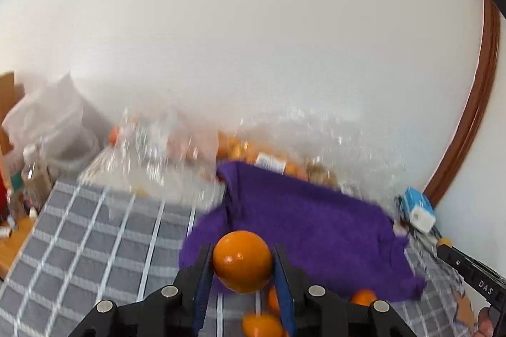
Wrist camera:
Q: I'd like to know the width of the orange at pixel (240, 257). In centimeters, please. Digits only.
A: 2.9
Q: Which of the grey checked cloth at pixel (96, 245) and the orange at pixel (240, 257) is at the front, depth-wise?
A: orange
